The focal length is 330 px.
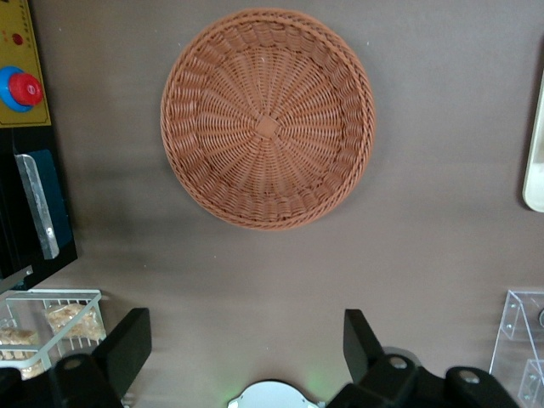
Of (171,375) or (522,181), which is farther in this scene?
(171,375)

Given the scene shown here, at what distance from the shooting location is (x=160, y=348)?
66.3 centimetres

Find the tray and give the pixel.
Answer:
[535,161]

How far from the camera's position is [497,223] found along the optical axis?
0.513m

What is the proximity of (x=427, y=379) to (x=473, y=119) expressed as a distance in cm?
47.0

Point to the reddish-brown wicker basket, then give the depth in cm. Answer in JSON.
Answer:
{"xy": [205, 169], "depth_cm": 51.6}

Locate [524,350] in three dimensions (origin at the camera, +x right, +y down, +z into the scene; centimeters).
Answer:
(44.3, 25.2, 58.3)

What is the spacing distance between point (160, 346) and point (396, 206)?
527mm

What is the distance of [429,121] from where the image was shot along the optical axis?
47.4 centimetres

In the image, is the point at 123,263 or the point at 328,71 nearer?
the point at 328,71

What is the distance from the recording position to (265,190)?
0.523 m

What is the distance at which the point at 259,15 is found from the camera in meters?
0.406

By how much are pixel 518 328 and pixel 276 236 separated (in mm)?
450

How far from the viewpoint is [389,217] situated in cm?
52.7

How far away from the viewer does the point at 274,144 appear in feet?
1.626

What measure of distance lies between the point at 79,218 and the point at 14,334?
214mm

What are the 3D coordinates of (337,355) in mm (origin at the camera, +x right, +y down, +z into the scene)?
(120, 281, 626)

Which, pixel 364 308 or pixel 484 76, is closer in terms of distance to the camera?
pixel 484 76

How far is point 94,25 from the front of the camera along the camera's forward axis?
1.564ft
